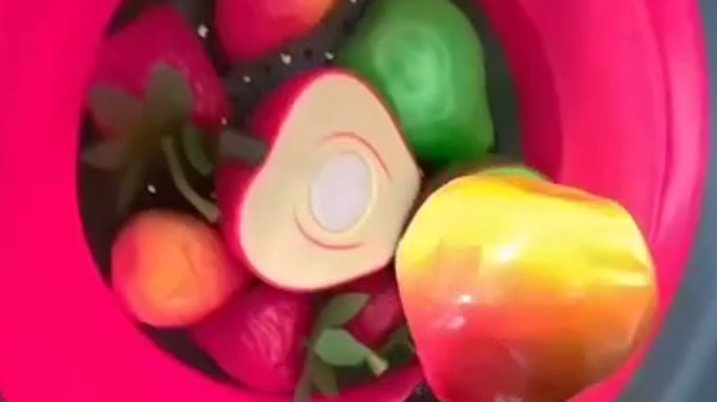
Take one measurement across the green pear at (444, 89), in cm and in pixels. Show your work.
Real size ≈ 5.7 cm
Endpoints: (371, 2), (492, 145)
Apparent size = √((492 - 371)² + (145 - 2)²) = 187 px
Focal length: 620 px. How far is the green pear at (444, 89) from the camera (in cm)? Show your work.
Depth = focal length × real size / apparent size = 620 × 5.7 / 187 = 18.9 cm
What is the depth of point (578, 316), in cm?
8.2
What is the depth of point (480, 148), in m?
0.20
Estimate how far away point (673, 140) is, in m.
0.18
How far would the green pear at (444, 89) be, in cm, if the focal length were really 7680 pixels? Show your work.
Depth = focal length × real size / apparent size = 7680 × 5.7 / 187 = 234.1 cm
